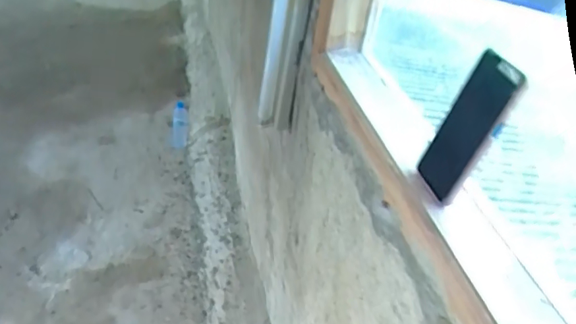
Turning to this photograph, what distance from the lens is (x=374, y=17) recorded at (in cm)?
84.0

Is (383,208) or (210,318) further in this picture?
(210,318)

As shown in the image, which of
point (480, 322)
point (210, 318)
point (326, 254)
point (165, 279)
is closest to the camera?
point (480, 322)

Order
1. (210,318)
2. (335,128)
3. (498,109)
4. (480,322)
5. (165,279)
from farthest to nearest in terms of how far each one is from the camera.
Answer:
1. (165,279)
2. (210,318)
3. (335,128)
4. (498,109)
5. (480,322)

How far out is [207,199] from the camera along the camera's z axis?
2.016 meters

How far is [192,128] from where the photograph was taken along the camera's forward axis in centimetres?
222.3

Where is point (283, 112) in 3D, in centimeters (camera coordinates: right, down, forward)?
(-1.0, -10.3, 106.5)

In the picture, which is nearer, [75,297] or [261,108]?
[261,108]

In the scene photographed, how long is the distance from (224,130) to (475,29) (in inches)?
55.15

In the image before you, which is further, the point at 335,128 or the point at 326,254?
the point at 326,254

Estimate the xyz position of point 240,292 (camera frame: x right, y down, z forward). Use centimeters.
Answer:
(-15.0, 41.7, 161.7)

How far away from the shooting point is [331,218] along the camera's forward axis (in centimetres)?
86.6

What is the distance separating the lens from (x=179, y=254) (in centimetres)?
179.9

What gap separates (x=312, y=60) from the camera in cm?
90.2

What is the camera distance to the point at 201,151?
221.3 cm

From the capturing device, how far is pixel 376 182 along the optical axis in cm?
65.0

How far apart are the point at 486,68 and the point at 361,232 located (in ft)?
0.982

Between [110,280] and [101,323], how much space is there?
0.137m

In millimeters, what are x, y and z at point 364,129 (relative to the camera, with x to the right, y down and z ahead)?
(105, -45, 693)

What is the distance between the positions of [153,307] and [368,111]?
42.23 inches

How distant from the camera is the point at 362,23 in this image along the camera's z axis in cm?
84.5

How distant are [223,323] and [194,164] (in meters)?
0.782

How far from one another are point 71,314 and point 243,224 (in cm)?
63.3
